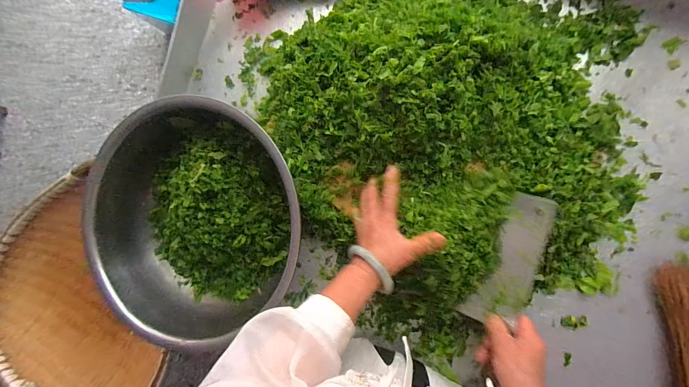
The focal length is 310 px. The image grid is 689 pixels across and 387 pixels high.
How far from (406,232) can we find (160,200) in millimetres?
455

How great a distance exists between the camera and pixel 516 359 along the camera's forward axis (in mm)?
378

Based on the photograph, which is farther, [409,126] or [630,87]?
[630,87]

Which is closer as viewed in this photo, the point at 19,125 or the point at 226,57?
the point at 226,57

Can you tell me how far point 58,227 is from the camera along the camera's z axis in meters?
0.945

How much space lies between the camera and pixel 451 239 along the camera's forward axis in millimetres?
410

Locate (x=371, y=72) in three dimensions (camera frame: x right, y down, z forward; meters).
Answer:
(0.039, -0.174, 0.446)

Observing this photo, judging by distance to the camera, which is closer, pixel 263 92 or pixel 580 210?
pixel 580 210

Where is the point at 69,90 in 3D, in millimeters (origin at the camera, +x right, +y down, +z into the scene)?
(-1319, -494, 1491)

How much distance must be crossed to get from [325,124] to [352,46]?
0.123m

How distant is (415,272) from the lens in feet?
1.427

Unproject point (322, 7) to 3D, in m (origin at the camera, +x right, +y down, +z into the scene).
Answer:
(-0.040, -0.333, 0.556)

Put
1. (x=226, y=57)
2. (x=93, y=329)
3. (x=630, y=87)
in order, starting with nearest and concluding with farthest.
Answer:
(x=630, y=87) < (x=226, y=57) < (x=93, y=329)

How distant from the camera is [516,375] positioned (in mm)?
369

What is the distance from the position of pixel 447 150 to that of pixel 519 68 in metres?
0.152

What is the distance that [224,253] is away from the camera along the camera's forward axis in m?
0.530

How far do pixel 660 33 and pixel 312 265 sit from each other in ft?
2.084

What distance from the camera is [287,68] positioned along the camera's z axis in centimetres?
52.1

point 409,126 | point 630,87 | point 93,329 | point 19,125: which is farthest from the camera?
point 19,125

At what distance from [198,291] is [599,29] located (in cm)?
77.8

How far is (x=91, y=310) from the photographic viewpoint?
0.955 m

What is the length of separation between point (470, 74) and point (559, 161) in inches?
7.05

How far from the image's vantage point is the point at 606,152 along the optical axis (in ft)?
1.497
